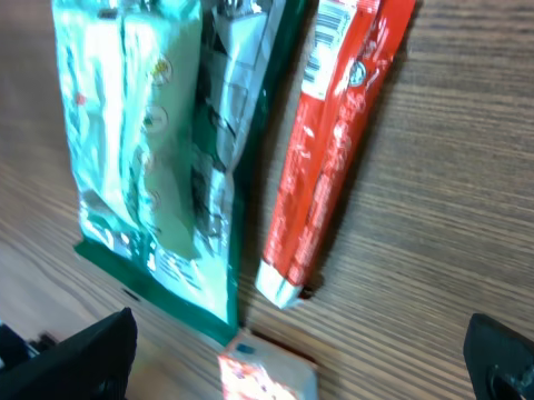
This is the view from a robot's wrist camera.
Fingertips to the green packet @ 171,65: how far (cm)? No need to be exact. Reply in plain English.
From the fingertips, the distance to the green packet @ 171,65 comes to 11 cm.
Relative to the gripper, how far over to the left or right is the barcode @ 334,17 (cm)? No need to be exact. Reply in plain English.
The sideways correction needed to align the end effector with the barcode @ 334,17 is 1 cm right.
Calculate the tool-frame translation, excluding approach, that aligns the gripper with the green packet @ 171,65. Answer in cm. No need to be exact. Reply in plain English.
The alignment correction needed for the green packet @ 171,65 in the end effector's frame is 5 cm left and 6 cm up.
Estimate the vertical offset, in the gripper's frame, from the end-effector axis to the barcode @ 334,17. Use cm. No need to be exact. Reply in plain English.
Seen from the wrist camera, the barcode @ 334,17 sits off the gripper axis vertically, at 8 cm up.
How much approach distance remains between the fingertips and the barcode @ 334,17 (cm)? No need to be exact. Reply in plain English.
Looking down the gripper's axis, the fingertips are behind the barcode @ 334,17 by 7 cm.
